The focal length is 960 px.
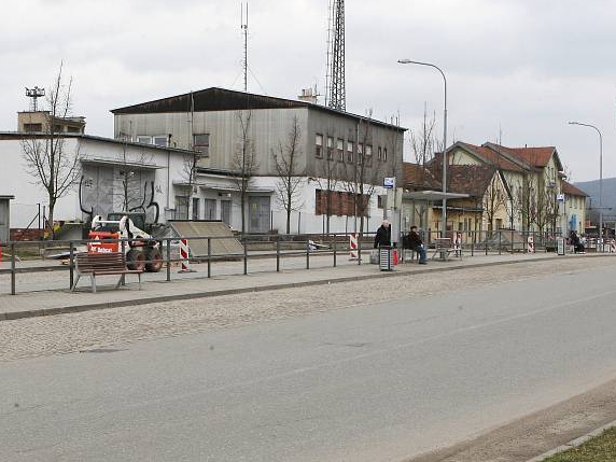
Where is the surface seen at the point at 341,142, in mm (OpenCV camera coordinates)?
(2413, -6259, 67924)

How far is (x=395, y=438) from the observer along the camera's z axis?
7.95m

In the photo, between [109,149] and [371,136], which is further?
[371,136]

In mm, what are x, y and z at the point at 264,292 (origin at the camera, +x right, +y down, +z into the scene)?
(-1092, 1542, 24049)

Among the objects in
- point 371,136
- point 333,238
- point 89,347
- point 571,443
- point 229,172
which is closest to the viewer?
point 571,443

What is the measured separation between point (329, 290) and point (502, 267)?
43.8ft

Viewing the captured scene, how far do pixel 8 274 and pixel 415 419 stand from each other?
19715mm

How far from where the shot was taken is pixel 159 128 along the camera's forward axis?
6757cm

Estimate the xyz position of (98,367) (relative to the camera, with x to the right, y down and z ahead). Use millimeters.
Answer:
(-2557, 1672, 11764)

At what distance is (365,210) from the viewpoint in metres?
68.6

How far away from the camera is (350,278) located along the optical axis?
28.2m

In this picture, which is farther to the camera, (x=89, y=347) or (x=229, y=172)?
(x=229, y=172)

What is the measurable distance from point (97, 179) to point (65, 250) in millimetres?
13238

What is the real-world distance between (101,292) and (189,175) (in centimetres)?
3315

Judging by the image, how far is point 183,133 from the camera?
66.7m

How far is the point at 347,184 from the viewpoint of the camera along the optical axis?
67218 millimetres

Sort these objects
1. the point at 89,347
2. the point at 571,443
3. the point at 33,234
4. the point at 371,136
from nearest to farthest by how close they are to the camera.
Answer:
1. the point at 571,443
2. the point at 89,347
3. the point at 33,234
4. the point at 371,136

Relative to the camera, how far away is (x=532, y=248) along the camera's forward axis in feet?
181

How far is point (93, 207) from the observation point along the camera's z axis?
48.9 m

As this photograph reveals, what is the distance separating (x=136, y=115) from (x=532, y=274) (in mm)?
42648

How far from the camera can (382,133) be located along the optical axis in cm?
7295

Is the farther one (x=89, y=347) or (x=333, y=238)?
(x=333, y=238)

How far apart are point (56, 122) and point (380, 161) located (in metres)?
26.3
